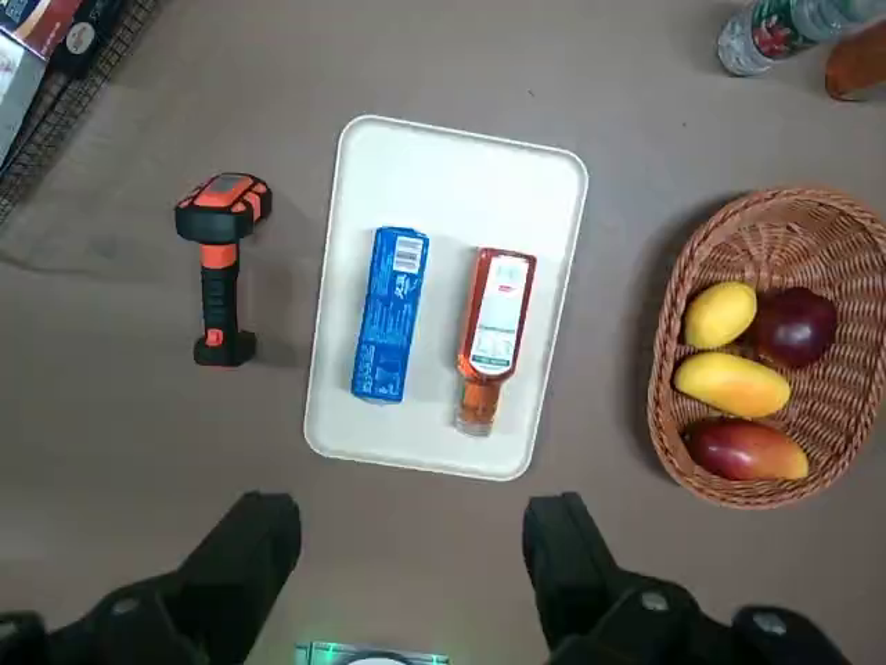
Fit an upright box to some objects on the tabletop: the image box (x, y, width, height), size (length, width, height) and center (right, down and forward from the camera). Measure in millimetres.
orange black power drill: [176, 173, 97, 194]; [182, 58, 113]; [-208, -63, 526] mm

